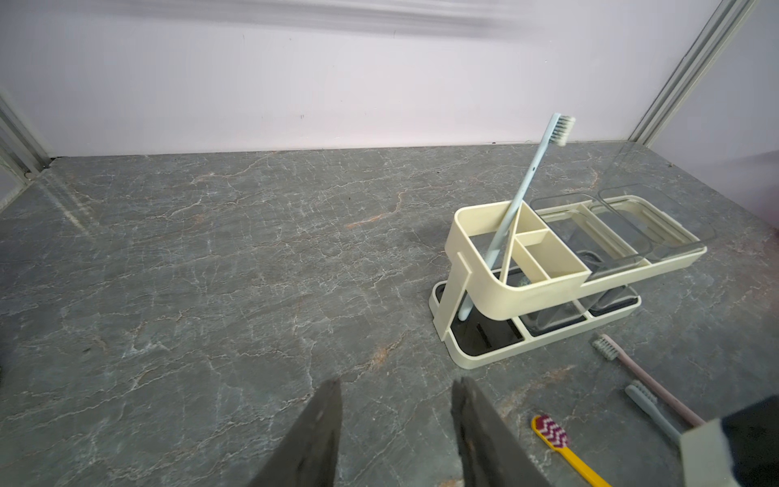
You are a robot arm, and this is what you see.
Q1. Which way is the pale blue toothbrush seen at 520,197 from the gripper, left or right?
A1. right

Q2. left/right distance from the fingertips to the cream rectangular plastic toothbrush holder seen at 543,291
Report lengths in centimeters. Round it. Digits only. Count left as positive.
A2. -10

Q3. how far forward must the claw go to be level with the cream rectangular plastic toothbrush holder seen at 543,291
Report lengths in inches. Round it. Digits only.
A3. 3

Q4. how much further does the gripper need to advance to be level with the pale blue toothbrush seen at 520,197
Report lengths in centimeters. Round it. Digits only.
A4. 16

